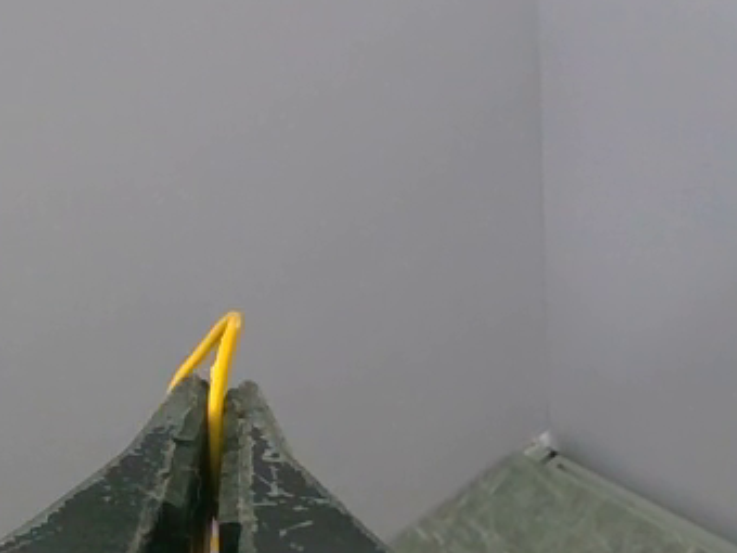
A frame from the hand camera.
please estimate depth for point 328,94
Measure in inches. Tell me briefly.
The depth of point 328,94 is 29.7 in.

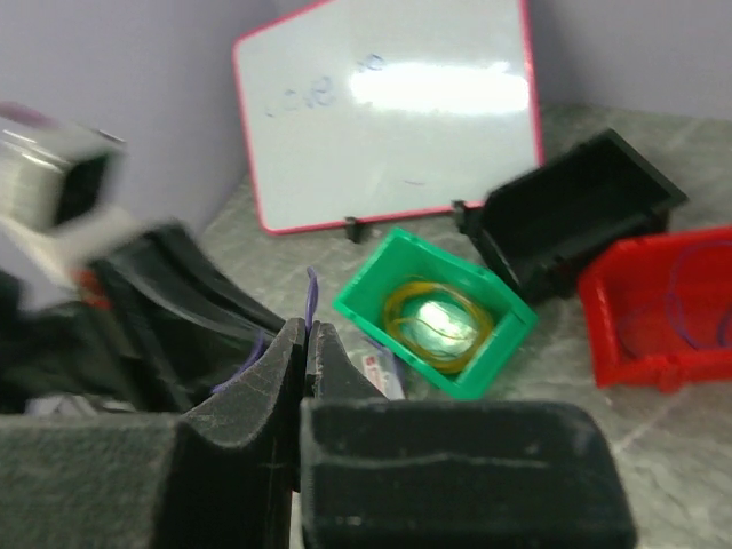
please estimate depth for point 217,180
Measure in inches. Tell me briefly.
The depth of point 217,180 is 34.3 in.

